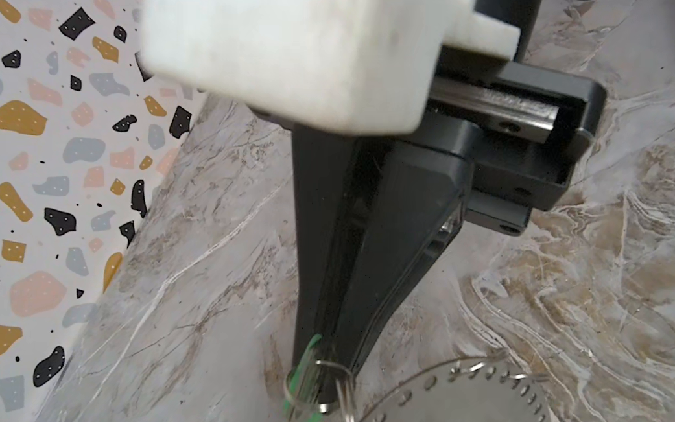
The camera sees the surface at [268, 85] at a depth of 48 mm.
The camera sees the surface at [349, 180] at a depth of 117 mm.
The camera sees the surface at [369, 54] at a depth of 45 mm.
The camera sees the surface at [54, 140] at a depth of 603 mm.
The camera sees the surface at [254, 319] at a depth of 441 mm.
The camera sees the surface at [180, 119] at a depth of 774 mm.
